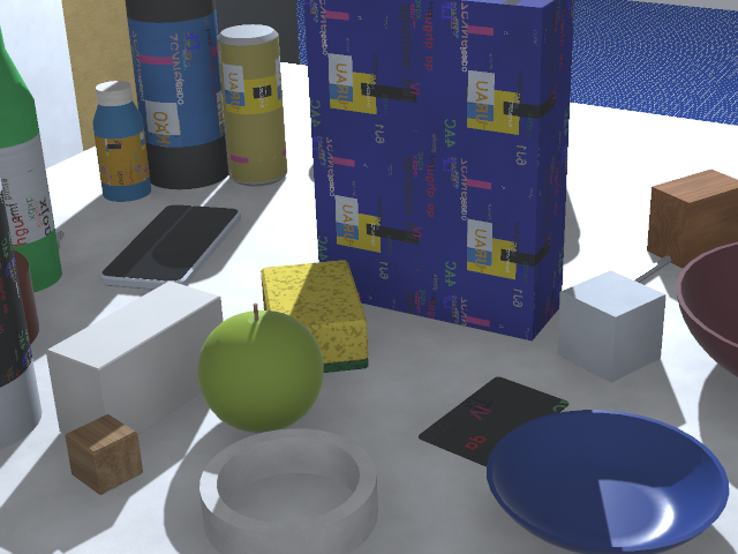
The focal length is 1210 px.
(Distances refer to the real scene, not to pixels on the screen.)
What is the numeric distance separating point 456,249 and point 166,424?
22.4 cm

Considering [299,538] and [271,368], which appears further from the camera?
[271,368]

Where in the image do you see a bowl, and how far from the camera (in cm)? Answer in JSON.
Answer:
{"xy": [607, 483], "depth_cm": 66.5}

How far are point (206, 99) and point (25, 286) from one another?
0.297m

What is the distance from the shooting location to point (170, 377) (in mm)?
741

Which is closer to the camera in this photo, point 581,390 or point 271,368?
point 271,368

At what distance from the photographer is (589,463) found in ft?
2.228

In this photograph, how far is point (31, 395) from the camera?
2.406 feet

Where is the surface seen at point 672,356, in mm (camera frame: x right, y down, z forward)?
(198, 52, 792)

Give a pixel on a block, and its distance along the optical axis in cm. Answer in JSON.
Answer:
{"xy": [611, 326], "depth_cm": 74.9}

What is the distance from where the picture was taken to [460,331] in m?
0.831

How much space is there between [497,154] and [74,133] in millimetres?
1599

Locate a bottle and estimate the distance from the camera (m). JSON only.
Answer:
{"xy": [120, 143], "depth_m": 1.036}

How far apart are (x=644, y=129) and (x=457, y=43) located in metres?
0.479

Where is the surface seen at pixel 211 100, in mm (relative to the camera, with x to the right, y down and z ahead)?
(-137, -154, 1060)

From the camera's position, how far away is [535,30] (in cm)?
72.3

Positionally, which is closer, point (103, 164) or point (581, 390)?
point (581, 390)

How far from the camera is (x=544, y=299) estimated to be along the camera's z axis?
82.2 cm

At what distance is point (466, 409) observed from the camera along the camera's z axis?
0.742 metres

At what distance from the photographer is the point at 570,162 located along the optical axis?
1110 mm
